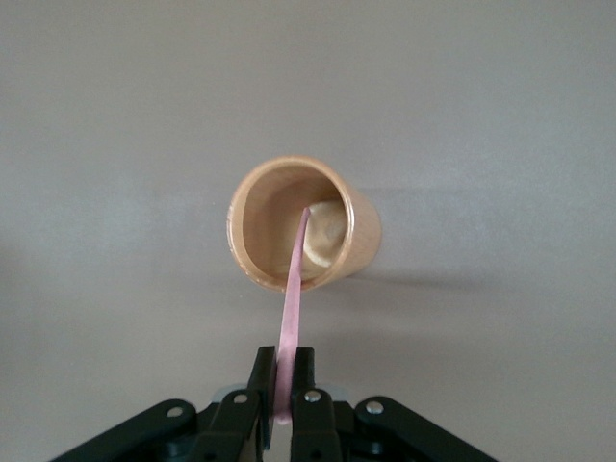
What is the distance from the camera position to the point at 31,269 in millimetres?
453

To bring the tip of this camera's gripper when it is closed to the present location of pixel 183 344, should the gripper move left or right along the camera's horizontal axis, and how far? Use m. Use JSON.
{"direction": "left", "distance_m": 0.123}

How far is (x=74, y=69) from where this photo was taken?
0.441 meters

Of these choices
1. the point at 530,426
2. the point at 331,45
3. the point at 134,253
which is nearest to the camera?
the point at 530,426

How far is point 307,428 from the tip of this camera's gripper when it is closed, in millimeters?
68

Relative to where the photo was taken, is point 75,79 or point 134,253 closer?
point 134,253

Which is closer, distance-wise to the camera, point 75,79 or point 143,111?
point 143,111

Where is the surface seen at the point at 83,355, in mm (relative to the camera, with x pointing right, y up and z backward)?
(-263, -143, -427)

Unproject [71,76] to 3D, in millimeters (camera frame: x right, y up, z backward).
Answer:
(-286, 187, -442)

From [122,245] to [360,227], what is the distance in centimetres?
30.3

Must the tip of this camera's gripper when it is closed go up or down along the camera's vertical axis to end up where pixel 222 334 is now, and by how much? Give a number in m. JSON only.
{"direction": "down", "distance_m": 0.044}

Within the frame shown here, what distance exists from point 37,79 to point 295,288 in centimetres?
47.5

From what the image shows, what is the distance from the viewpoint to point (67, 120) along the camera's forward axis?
0.442 m

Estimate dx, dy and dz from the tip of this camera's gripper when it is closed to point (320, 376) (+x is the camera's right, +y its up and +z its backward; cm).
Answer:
(2.1, -7.5, -18.4)

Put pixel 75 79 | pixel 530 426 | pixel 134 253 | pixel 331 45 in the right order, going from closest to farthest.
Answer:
pixel 530 426 → pixel 331 45 → pixel 134 253 → pixel 75 79

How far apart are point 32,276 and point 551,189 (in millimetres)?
564

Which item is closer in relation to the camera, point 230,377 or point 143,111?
point 230,377

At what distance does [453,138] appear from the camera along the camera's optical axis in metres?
0.319

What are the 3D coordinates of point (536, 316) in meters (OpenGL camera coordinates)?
(0.182, -0.068, -0.298)

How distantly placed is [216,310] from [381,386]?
0.580 ft

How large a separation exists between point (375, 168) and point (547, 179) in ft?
0.454

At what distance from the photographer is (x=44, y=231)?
1.471ft

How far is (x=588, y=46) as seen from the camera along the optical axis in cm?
29.2

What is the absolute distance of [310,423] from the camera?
101 mm

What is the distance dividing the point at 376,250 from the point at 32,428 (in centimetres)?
46.6

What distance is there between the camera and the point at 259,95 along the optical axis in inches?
14.63

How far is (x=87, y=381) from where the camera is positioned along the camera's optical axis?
1.394ft
